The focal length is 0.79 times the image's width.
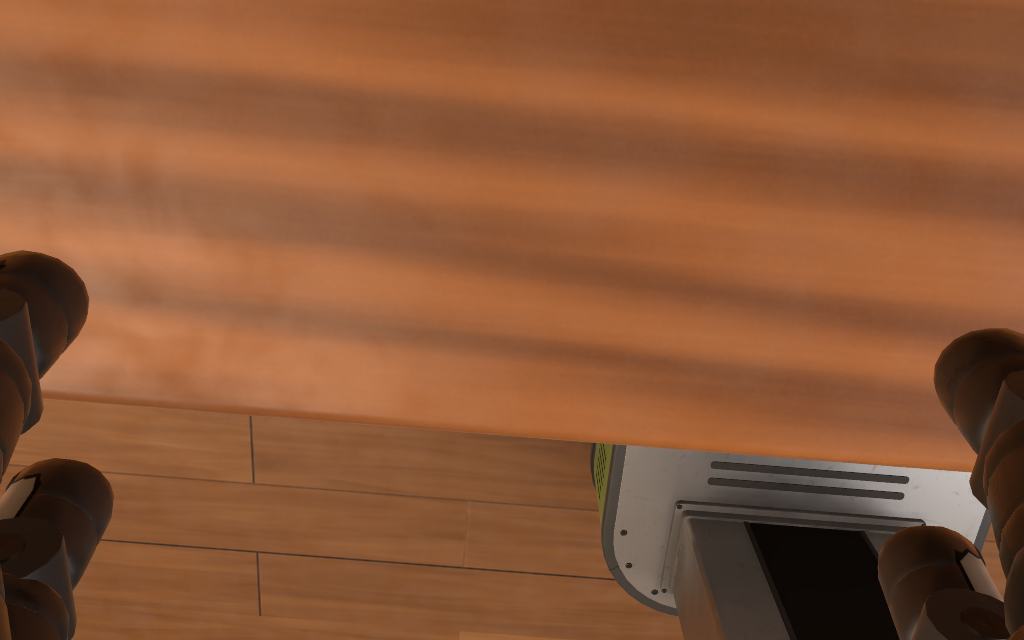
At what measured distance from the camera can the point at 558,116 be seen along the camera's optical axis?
308 mm

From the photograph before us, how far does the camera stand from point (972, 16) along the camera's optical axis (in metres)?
0.292

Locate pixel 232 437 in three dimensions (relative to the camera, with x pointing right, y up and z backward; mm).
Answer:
(-423, -178, -1230)

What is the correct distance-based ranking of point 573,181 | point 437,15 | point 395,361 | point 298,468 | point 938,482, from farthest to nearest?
1. point 298,468
2. point 938,482
3. point 395,361
4. point 573,181
5. point 437,15

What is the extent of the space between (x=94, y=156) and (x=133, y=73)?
3.8cm

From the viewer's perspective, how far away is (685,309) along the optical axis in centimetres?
33.6

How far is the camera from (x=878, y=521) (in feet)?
3.136

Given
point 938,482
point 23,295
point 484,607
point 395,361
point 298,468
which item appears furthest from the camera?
point 484,607

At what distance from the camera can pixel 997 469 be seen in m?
0.097

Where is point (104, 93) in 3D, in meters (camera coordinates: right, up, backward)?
(-0.155, 0.086, -0.309)

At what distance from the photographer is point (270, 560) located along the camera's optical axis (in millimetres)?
1315

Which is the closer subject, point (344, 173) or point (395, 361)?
point (344, 173)

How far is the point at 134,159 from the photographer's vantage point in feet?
1.043

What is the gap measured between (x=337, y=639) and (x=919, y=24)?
1.334 meters

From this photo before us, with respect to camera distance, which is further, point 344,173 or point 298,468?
point 298,468

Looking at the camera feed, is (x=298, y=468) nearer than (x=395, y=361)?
No

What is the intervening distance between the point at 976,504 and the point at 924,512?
0.059m

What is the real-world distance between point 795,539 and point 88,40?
86.0 centimetres

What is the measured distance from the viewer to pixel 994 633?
0.114m

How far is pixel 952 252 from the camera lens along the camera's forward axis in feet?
1.065

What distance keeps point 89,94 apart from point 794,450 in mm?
324

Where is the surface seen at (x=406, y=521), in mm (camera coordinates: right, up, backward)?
(-166, -317, -1281)

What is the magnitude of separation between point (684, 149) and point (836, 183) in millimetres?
61
